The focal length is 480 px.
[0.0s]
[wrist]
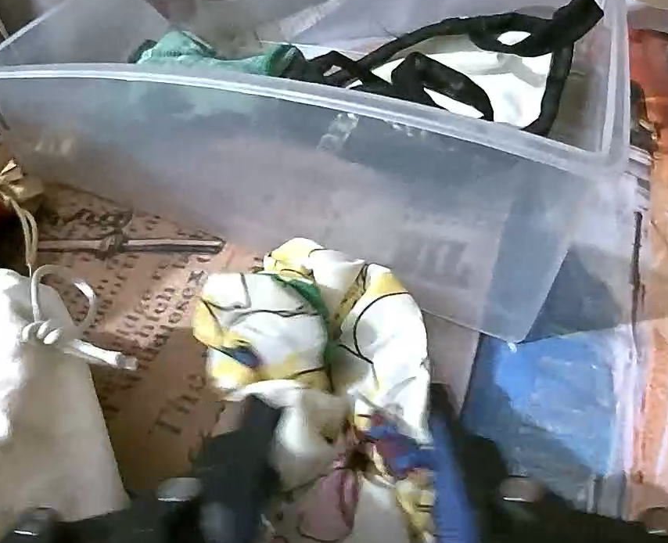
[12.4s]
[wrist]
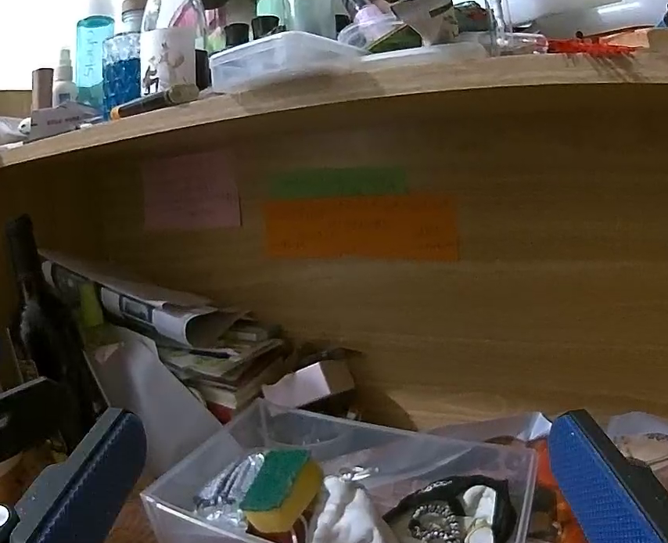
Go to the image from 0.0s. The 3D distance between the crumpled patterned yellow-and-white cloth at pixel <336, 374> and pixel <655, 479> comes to 3.6 inches.
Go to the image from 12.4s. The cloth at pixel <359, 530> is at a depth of 10.1 inches.
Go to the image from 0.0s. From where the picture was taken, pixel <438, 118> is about 3.5 inches away.
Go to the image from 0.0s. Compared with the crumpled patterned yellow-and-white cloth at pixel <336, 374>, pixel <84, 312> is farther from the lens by 2.0 inches.
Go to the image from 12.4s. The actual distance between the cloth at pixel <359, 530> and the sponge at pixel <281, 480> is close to 2.9 inches.
